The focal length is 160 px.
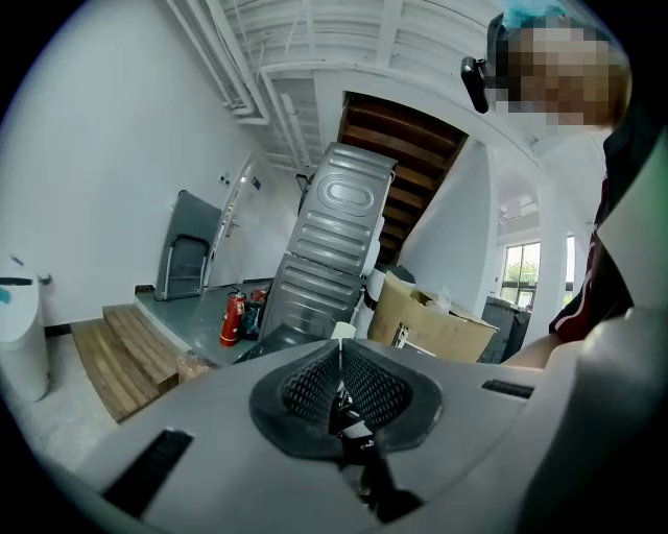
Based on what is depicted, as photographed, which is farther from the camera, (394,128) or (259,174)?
(259,174)

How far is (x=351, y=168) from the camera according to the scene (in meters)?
0.929

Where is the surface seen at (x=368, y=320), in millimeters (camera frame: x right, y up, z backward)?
(327, -549, -1469)

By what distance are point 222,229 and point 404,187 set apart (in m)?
2.412

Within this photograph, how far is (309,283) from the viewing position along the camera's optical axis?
2.980 feet

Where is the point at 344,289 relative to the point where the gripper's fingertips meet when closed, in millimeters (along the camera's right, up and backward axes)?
(48, -92, -799)

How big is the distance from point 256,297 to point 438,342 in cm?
138.8

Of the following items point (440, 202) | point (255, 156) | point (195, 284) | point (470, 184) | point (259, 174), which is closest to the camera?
point (470, 184)

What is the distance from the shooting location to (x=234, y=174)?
168.6 centimetres

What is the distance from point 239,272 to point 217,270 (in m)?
0.500

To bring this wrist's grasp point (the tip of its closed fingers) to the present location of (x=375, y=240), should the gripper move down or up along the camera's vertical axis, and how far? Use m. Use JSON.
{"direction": "up", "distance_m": 0.205}

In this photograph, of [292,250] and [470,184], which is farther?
[470,184]

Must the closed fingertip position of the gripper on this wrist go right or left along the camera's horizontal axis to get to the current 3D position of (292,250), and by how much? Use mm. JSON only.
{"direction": "left", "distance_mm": 262}

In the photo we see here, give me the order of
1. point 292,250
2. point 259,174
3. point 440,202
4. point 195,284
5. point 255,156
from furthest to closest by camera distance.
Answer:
point 259,174
point 255,156
point 440,202
point 195,284
point 292,250

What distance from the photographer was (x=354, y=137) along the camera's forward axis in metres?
1.356

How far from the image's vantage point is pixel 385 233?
2211 millimetres

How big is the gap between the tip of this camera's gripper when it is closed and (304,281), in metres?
0.823

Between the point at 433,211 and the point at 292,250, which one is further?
the point at 433,211

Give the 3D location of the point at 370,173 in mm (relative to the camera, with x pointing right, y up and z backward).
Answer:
(224, 591, -929)

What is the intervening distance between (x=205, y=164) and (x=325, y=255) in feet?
5.566

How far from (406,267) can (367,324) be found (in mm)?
1155

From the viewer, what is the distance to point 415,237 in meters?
2.158

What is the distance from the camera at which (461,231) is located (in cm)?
117.5

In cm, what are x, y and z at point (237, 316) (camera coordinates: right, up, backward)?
(-73.1, -39.0, -103.8)

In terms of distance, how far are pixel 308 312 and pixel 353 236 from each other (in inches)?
20.63

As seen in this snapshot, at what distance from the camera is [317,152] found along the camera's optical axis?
6.627ft

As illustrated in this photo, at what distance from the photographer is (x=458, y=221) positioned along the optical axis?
4.090 ft
